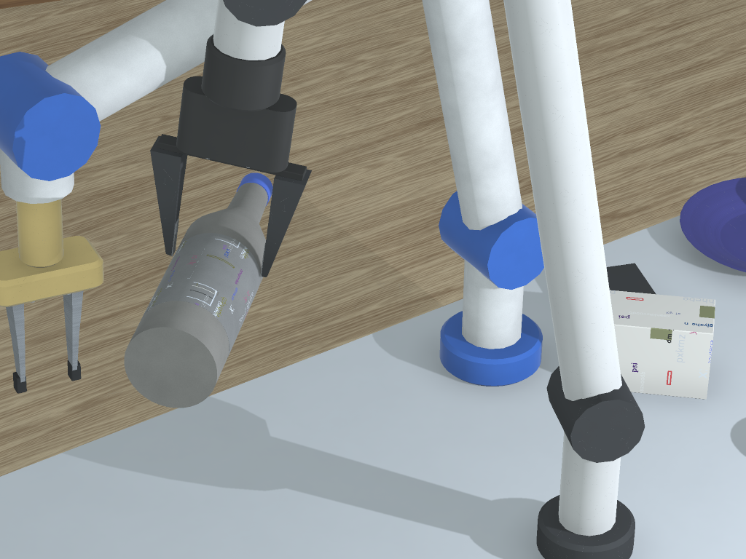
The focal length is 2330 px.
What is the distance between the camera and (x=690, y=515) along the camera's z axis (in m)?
2.270

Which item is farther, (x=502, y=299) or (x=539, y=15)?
(x=502, y=299)

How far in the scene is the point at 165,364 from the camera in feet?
6.045

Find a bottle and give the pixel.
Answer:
(201, 302)

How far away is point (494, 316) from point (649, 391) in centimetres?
18.2

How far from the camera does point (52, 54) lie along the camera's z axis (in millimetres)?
4566

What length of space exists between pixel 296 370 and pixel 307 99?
2000 millimetres

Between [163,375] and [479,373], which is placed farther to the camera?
[479,373]

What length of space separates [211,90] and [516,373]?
2.292 ft

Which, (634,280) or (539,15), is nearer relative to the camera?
(539,15)

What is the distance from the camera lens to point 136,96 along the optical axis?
204.3 cm

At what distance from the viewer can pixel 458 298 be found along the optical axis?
12.620ft

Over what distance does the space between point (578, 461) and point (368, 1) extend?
274.2cm

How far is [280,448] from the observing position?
2355 millimetres

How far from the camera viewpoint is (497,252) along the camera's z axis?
7.727 ft

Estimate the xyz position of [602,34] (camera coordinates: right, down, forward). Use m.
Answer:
(0.459, -0.490, 4.663)

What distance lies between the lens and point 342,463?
7.659 ft

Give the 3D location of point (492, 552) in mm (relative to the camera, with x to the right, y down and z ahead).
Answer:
(114, 260, 2219)
